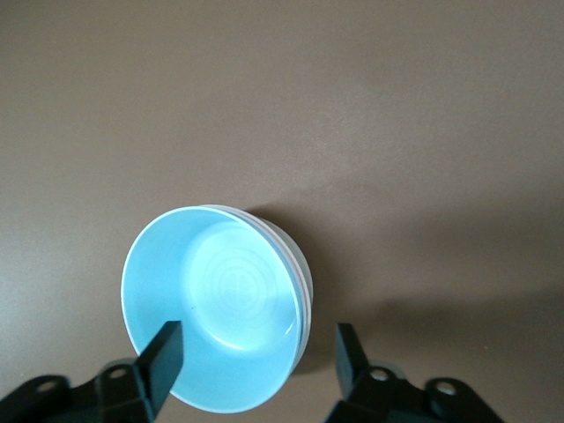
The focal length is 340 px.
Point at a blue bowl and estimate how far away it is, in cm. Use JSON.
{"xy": [212, 269], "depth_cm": 24.1}
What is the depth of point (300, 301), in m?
0.18
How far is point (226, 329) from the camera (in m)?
0.24
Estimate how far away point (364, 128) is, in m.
0.21
